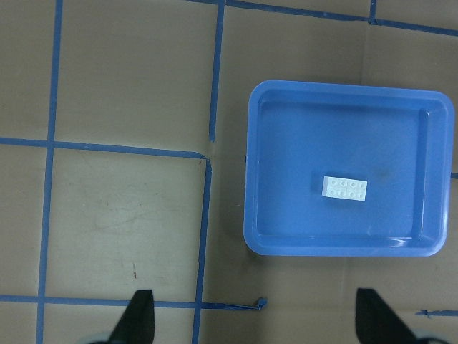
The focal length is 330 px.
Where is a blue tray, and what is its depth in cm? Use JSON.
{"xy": [387, 137], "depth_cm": 55.2}
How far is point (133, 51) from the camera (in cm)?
50.8
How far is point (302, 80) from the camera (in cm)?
53.5
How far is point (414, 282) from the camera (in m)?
0.567
